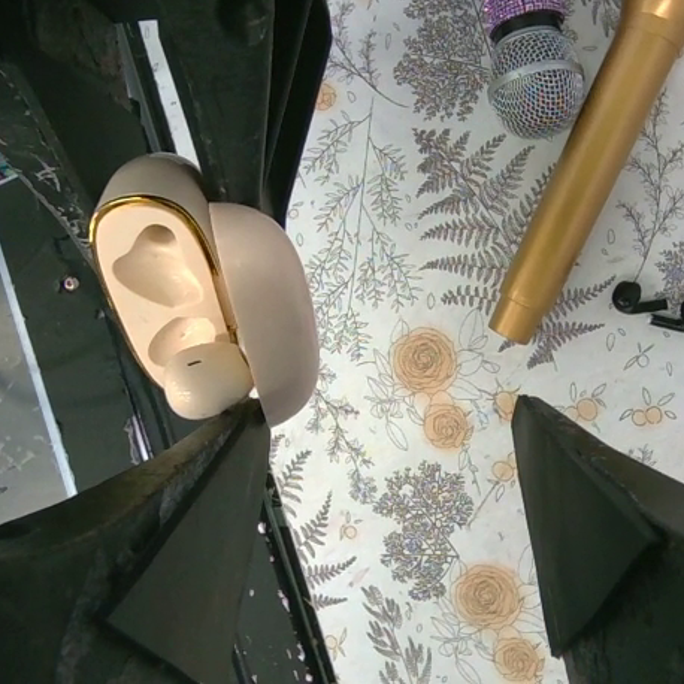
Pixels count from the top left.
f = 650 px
Q: Operator check: the cream earbud at (205, 369) left or right of TCP?
A: left
Q: How far are the gripper fingertips from the charging case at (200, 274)?
A: 5.3 cm
